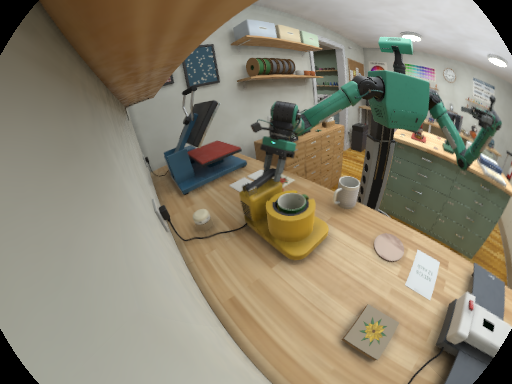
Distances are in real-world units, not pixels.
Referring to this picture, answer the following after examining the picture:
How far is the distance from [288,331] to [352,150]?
3.64m

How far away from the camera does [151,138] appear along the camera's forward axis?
1159 mm

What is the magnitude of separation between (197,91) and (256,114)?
663 millimetres

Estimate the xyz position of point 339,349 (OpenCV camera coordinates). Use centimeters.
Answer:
(17.4, 32.7, 22.8)

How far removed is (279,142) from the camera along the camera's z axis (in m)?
0.50

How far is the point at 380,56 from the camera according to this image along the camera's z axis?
2287 millimetres

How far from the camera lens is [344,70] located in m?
2.30

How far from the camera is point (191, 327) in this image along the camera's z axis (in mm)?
131

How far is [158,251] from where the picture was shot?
219 millimetres

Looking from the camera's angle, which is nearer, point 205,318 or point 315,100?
point 205,318

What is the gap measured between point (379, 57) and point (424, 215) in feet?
11.52

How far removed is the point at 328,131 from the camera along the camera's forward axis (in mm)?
1678

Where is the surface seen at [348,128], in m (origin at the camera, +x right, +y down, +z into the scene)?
(1.862, -1.278, 3.020)

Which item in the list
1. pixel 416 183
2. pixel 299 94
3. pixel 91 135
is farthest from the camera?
pixel 299 94

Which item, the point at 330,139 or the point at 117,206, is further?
the point at 330,139

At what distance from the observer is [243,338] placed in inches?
11.34

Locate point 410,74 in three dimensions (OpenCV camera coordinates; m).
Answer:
(3.181, -2.419, 1.980)

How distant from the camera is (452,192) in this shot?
0.87 m

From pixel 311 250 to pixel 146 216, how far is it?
41.1cm

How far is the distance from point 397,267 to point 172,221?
81.9 cm

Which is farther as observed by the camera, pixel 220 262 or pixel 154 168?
pixel 154 168

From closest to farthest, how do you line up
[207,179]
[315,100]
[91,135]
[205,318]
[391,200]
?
[91,135], [205,318], [207,179], [391,200], [315,100]

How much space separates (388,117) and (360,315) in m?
0.85
